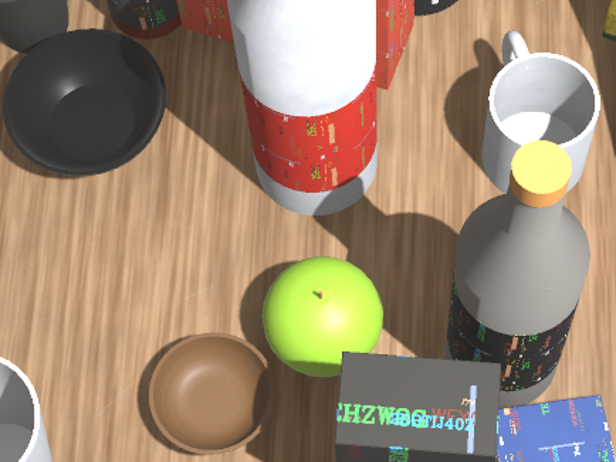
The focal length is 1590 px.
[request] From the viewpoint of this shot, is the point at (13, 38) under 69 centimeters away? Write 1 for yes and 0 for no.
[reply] 0
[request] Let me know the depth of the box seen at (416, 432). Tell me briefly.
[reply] Depth: 90.5 centimeters.
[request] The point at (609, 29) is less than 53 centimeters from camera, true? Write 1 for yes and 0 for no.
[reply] 0
